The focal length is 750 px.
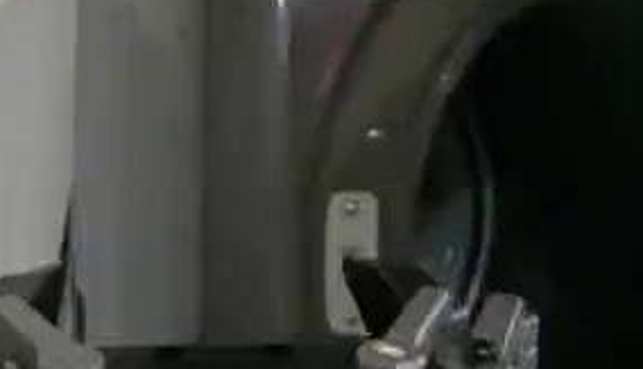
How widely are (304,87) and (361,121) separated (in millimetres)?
42

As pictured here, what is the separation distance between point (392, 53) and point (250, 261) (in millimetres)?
155

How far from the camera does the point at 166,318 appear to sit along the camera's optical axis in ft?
1.664

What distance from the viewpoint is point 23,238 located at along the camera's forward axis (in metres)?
1.048

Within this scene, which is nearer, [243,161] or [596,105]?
[243,161]

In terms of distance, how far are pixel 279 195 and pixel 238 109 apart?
56 millimetres

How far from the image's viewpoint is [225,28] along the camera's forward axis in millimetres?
441

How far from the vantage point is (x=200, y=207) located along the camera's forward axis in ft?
1.458

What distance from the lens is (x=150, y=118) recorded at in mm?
553

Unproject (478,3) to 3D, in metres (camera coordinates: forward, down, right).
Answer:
(0.500, -0.118, 0.099)

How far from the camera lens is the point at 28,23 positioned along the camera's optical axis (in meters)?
1.054

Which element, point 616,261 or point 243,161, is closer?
point 243,161

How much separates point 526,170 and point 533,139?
0.097 ft

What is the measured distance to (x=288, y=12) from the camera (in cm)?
44.2

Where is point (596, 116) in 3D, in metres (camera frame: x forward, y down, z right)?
(0.665, -0.059, 0.222)

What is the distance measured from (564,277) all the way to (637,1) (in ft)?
0.800

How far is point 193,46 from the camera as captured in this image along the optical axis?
1.468 feet

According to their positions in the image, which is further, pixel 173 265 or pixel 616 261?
pixel 616 261

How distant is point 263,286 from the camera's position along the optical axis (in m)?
0.447

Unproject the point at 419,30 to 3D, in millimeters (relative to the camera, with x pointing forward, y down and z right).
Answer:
(480, -97, 60)

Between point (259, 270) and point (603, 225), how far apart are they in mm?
368
